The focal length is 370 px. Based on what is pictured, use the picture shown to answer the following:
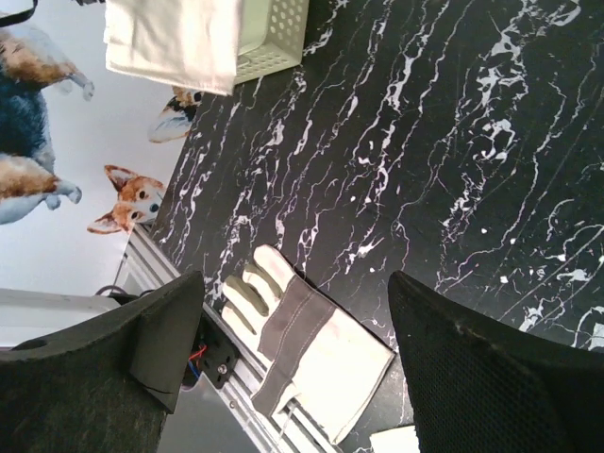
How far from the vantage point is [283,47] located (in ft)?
1.67

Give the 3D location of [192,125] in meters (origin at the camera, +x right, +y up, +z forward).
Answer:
(-0.210, 0.202, 0.705)

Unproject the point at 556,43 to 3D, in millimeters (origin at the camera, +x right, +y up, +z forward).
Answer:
(234, 172, 337)

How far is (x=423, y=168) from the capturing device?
1.320ft

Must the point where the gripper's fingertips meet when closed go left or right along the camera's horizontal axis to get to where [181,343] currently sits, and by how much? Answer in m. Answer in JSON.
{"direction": "left", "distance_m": 0.037}

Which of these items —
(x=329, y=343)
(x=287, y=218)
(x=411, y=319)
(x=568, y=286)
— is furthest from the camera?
(x=287, y=218)

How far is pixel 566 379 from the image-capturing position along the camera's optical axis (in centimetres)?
5.0

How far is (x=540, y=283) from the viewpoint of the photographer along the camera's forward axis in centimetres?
31.9

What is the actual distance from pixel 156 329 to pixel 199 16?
0.34m

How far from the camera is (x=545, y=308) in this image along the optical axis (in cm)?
31.5

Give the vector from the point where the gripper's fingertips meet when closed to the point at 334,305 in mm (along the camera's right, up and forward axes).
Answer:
(41, -70, 296)

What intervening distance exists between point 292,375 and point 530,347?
1.378 ft

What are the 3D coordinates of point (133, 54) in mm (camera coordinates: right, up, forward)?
(-159, 166, 345)

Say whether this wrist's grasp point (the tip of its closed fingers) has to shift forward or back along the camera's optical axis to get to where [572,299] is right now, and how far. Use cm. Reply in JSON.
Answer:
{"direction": "forward", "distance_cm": 15.5}

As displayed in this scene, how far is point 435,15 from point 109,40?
34.7cm

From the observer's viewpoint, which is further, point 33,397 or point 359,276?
point 359,276

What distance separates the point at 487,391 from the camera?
2.80 inches

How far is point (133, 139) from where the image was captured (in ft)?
2.34

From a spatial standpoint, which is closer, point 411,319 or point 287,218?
point 411,319

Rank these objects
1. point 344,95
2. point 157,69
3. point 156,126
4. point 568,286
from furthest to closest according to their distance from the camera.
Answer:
point 156,126, point 344,95, point 157,69, point 568,286

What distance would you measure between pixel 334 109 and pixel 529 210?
0.886 ft

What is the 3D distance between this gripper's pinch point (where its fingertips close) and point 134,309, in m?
0.07

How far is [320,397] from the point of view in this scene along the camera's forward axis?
434 millimetres

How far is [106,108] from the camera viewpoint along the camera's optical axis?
25.78 inches

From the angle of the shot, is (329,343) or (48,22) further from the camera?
(48,22)

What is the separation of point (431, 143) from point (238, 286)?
12.56 inches
